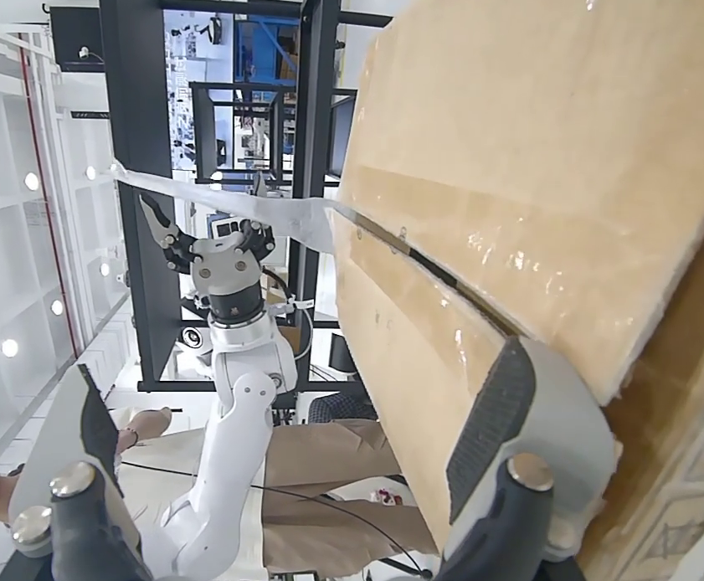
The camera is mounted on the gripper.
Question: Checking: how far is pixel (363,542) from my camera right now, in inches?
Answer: Around 33.5 inches.

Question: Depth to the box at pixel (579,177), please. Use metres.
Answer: Looks like 0.097 metres.

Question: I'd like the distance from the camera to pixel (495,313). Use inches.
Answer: It's 4.9 inches away.

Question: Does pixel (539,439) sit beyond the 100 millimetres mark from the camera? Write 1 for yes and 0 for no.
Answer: 0

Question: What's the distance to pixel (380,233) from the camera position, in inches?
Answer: Roughly 9.1 inches.

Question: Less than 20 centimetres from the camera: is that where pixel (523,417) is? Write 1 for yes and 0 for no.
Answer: 1

